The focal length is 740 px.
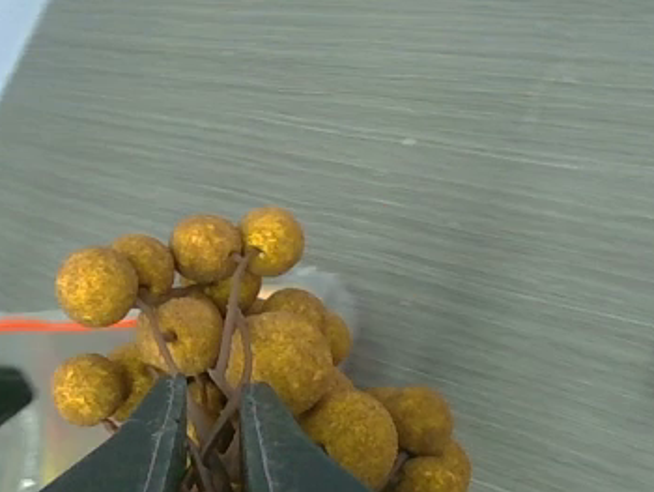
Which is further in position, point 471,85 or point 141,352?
point 471,85

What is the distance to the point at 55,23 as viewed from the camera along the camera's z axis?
772 millimetres

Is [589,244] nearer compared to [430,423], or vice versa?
[430,423]

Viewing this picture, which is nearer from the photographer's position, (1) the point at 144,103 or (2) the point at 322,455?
(2) the point at 322,455

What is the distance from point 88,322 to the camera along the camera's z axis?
0.635ft

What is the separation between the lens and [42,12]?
788 mm

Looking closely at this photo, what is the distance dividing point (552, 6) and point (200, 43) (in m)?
0.297

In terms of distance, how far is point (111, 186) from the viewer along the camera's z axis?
0.649 meters

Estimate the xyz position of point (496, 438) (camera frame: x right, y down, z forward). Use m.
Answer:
(0.101, 0.116, 0.452)

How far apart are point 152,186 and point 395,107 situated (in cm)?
21.6

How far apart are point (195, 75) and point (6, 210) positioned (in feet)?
0.750

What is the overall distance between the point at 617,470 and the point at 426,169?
23.3 cm

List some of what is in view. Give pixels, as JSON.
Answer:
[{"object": "zipper", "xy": [38, 324]}]

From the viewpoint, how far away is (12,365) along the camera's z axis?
13.02 inches

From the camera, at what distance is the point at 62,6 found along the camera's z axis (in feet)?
2.545

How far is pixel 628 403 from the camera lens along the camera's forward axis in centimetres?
43.5

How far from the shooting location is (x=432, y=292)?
0.502 m

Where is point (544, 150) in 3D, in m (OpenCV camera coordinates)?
(0.141, -0.062, 0.514)
